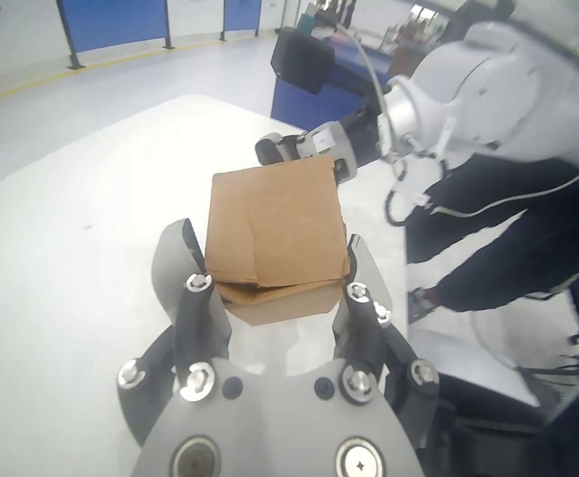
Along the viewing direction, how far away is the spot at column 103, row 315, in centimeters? The camera is 20.7 cm from the spot at column 103, row 315.
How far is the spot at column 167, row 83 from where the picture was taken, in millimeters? 2256 mm.
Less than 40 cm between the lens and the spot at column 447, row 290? no
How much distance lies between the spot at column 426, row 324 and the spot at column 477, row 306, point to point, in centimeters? That's roughly 30.1 cm.
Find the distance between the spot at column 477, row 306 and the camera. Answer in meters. Around 0.771 m.
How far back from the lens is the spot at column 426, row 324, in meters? Looks like 1.022 m.
